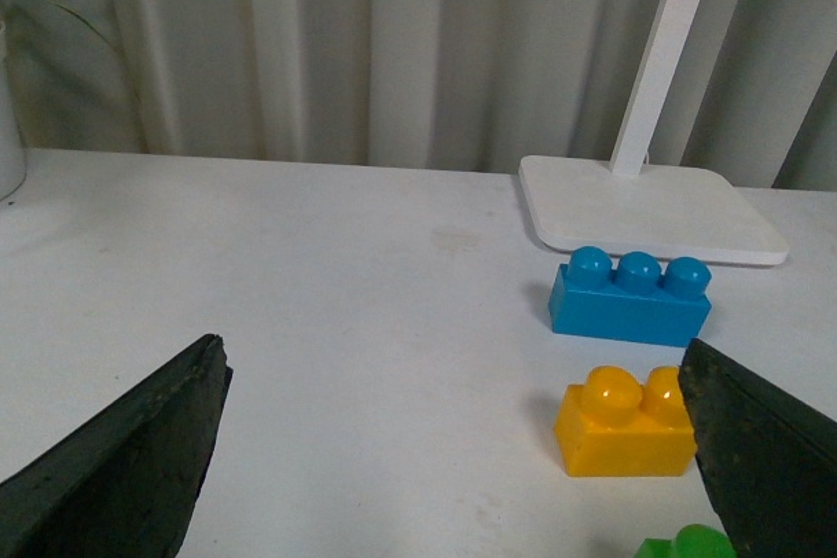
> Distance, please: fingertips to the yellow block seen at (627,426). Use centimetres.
The fingertips are 21.2 cm from the yellow block seen at (627,426).
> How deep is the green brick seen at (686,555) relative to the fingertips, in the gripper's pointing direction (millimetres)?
43 mm in the pointing direction.
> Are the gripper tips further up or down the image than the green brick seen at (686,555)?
In the image, the gripper tips appear further up.
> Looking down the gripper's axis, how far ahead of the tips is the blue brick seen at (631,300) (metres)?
The blue brick seen at (631,300): 0.222 m.
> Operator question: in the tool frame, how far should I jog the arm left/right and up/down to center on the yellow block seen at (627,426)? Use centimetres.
The in-plane displacement from the gripper axis to the yellow block seen at (627,426) amounts to 10.5 cm right and 14.5 cm down.
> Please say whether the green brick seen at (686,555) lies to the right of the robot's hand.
yes
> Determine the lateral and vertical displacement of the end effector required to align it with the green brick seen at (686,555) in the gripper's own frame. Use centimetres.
To line the gripper up with the green brick seen at (686,555) in its own frame, it should move 10.0 cm right and 13.6 cm down.
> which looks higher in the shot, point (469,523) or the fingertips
The fingertips are higher in the shot.
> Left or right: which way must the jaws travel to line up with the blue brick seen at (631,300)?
Looks like right.
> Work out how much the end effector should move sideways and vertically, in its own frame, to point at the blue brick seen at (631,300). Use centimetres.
The alignment correction needed for the blue brick seen at (631,300) in the gripper's frame is 14.7 cm right and 14.3 cm down.
